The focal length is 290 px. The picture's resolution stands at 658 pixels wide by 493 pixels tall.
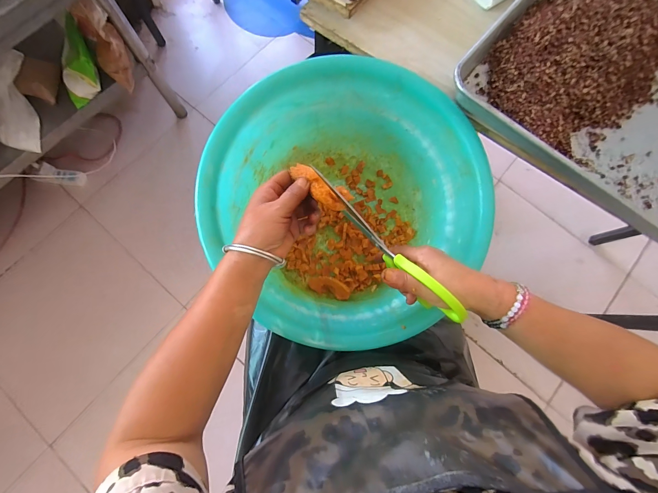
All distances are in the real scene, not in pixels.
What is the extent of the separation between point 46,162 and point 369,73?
1312mm

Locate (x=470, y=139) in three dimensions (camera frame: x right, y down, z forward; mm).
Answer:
(210, -159, 429)

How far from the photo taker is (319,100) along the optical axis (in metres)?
0.481

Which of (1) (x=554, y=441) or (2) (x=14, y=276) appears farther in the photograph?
(2) (x=14, y=276)

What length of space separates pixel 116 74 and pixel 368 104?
0.870m

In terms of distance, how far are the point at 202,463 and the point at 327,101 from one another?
51.7 cm

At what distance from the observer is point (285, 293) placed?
486 mm

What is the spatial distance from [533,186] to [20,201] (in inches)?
79.61

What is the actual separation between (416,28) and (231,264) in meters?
0.484

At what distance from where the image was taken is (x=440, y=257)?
1.093ft

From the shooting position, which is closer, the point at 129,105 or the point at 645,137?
the point at 645,137

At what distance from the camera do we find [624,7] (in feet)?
1.392

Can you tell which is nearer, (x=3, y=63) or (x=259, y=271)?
(x=259, y=271)

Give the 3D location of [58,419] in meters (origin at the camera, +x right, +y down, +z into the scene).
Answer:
(-1.035, 0.661, 1.105)

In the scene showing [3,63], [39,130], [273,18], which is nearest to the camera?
[3,63]

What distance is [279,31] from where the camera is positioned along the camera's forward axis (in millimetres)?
1326

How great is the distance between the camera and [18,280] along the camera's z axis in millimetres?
1115

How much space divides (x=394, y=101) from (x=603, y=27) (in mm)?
312

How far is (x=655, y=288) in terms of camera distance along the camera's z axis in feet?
3.897

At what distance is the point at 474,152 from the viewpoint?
1.413ft

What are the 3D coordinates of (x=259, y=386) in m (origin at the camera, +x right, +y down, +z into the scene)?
(-0.111, 0.223, 0.458)

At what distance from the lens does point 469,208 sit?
0.450m

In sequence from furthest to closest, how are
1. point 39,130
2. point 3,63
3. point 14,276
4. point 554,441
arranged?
point 14,276, point 39,130, point 3,63, point 554,441
